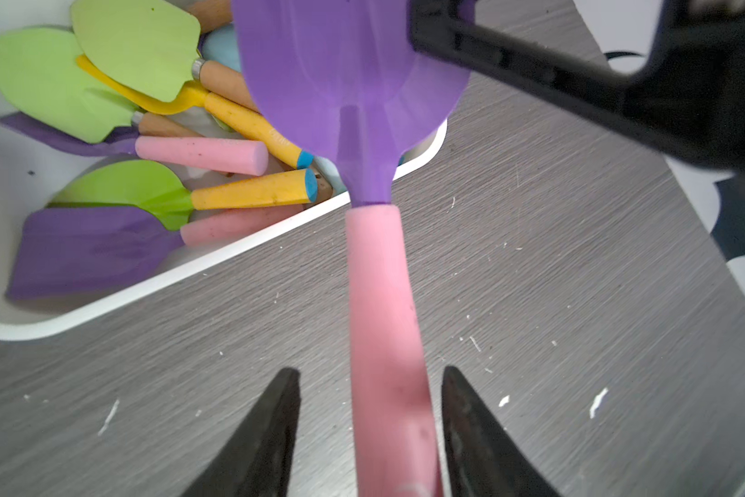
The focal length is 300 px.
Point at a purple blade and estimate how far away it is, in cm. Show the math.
Location: (100, 246)
Edges: (87, 207), (97, 289)
Apparent size = sqrt((97 - 87)^2 + (289 - 207)^2) = 83 px
Physical size: about 6.1 cm
Depth = focal length * physical size / apparent size = 300 * 6.1 / 83 = 22.0 cm
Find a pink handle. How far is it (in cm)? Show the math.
Location: (217, 154)
Edges: (136, 143), (268, 160)
Apparent size = sqrt((268 - 136)^2 + (160 - 143)^2) = 133 px
Physical size: about 10.2 cm
Depth = focal length * physical size / apparent size = 300 * 10.2 / 133 = 23.0 cm
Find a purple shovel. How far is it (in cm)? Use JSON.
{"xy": [344, 88], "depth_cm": 10.6}
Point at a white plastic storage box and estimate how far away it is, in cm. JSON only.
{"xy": [3, 171], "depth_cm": 22.8}
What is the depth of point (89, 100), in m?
0.232
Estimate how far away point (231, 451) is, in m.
0.063
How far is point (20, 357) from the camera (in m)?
0.221
